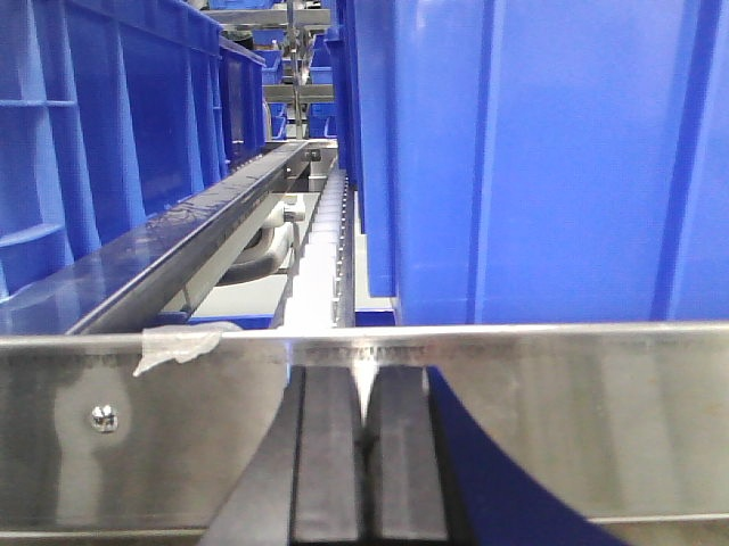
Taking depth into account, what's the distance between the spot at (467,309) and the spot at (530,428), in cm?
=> 4.6 cm
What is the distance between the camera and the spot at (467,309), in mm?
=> 209 mm
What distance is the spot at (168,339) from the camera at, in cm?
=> 18.5 cm
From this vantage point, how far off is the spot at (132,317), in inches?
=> 10.1 in
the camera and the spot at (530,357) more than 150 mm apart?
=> Yes
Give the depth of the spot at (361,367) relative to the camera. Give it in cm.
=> 18.8 cm
